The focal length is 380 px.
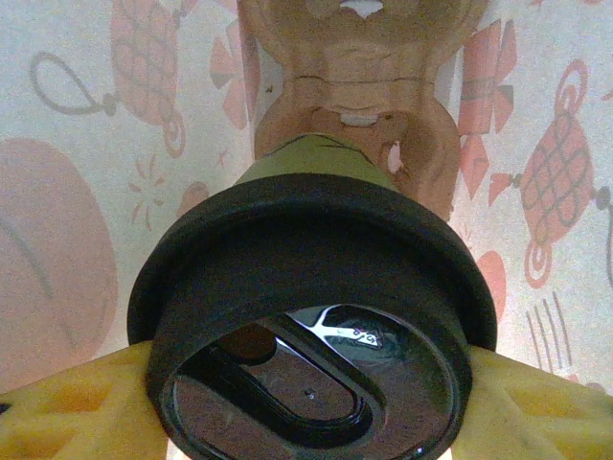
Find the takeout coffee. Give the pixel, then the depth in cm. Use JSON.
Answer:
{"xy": [315, 287], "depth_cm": 6.2}

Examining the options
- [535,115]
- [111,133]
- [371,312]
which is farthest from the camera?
[535,115]

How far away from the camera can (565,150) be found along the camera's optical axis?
10.6 cm

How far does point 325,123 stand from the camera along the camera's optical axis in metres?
0.219

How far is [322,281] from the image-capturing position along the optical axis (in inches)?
2.47

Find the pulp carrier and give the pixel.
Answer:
(351, 96)

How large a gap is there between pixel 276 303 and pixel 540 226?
98 millimetres

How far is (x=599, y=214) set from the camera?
0.091 m

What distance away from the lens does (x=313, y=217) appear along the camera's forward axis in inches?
2.89

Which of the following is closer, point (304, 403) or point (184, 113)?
point (304, 403)

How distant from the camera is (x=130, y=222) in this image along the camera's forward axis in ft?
0.349

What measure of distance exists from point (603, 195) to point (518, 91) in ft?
0.206

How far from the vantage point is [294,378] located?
77 millimetres

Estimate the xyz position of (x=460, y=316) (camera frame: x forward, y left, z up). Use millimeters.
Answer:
(84, -35, -19)

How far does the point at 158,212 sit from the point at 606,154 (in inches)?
4.87

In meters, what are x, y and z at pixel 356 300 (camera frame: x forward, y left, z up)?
(0.063, -0.009, -0.012)

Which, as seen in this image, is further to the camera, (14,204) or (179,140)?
(179,140)

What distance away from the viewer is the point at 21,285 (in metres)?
0.074

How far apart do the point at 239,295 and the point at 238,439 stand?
3.9cm
